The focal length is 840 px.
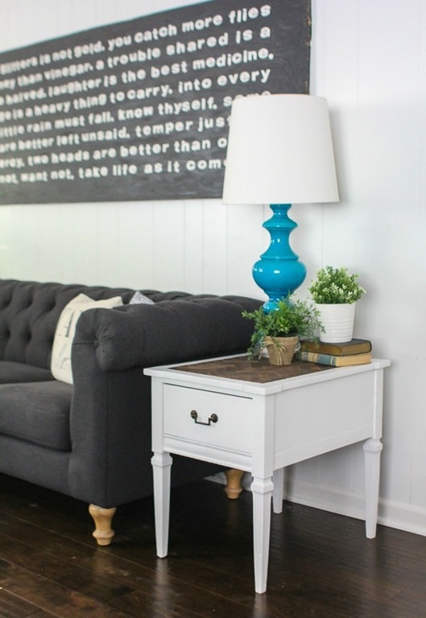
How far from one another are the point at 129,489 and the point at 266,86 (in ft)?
4.87

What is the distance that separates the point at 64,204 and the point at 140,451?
5.50 feet

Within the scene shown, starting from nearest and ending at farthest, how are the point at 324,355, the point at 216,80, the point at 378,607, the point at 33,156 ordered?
the point at 378,607 < the point at 324,355 < the point at 216,80 < the point at 33,156

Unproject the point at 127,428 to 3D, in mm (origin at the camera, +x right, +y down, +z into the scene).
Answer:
(-257, 361, 2533)

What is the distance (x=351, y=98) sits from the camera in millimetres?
2783

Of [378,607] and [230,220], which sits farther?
[230,220]

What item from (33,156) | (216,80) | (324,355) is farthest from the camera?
(33,156)

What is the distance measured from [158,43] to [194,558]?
6.64 feet

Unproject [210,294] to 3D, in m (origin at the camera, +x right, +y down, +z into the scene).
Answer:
(-0.01, -0.05, 3.21)

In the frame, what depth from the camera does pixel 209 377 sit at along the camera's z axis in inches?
90.4

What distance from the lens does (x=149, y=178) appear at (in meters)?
3.46

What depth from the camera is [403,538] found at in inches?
104

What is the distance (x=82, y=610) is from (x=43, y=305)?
167cm

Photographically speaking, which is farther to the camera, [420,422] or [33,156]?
[33,156]

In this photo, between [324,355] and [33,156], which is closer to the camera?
[324,355]

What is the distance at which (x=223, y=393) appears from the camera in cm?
227

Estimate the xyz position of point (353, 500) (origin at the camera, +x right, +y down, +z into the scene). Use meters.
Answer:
(0.48, 0.65, 2.85)

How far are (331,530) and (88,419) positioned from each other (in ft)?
2.88

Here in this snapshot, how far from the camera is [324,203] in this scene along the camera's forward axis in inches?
112

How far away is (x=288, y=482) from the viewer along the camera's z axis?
3.04 metres

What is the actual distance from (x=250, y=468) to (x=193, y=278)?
4.14 feet

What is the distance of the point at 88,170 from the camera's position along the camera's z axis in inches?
147

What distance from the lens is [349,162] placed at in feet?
9.20
